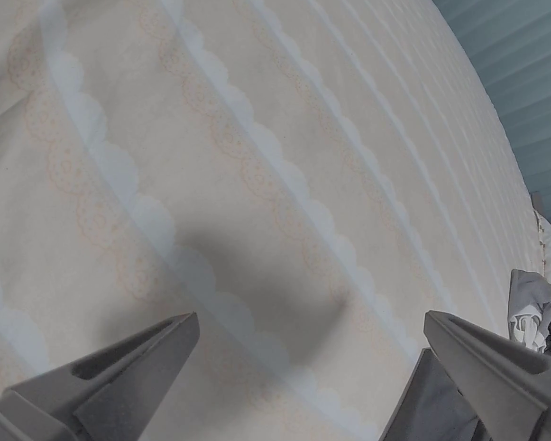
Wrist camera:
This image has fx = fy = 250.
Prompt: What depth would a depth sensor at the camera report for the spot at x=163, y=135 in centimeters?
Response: 11.5

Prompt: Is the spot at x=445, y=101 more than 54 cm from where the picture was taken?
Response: No.

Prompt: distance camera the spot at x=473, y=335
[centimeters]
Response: 5.9

